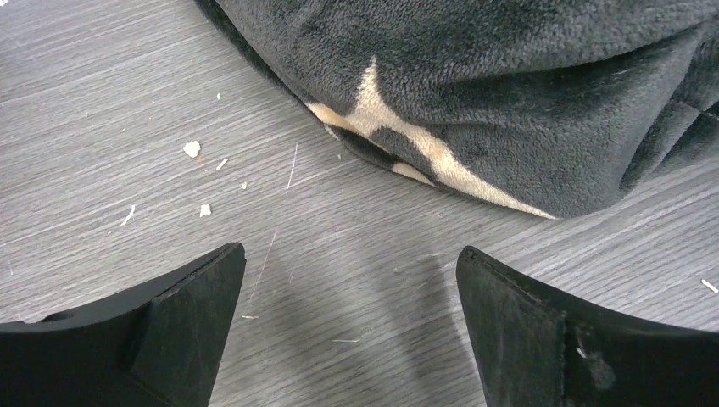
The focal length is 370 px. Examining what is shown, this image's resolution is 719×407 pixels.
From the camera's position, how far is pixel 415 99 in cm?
12.3

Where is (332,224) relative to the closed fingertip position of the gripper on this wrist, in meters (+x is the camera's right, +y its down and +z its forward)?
(-0.008, -0.010, 0.040)

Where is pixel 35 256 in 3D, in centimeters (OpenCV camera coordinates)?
(-17.0, 2.6, 19.2)

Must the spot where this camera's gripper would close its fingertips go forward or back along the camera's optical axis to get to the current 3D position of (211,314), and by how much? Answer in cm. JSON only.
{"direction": "back", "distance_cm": 3.1}

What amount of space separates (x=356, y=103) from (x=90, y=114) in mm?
185

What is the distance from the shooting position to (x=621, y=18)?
0.306 ft

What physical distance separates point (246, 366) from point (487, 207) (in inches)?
5.52

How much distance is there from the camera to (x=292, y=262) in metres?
0.183

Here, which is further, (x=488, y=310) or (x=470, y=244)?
(x=470, y=244)

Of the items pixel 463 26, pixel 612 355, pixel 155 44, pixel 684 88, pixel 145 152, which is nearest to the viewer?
pixel 612 355

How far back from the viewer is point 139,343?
79mm

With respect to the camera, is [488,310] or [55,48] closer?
[488,310]

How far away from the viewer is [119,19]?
24.9 cm

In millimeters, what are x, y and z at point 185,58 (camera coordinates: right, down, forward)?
(-109, -96, 234)

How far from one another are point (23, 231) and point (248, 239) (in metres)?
0.127

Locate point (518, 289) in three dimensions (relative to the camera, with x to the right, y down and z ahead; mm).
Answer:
(43, 21, 96)

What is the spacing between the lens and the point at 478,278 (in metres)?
0.123

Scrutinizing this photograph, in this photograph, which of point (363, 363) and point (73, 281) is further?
point (73, 281)

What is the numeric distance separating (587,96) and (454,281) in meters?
0.096

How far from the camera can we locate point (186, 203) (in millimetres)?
198

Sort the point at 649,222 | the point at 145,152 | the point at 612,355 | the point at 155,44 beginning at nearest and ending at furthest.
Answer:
the point at 612,355 < the point at 649,222 < the point at 145,152 < the point at 155,44

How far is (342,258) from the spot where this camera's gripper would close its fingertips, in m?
0.034

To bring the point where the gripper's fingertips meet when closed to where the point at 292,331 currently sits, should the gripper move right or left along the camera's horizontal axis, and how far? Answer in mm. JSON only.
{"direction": "left", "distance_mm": 27}

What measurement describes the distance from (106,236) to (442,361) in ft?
0.598

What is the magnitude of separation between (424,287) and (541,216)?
70 mm

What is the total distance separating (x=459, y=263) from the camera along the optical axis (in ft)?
0.482

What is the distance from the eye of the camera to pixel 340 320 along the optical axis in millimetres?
172
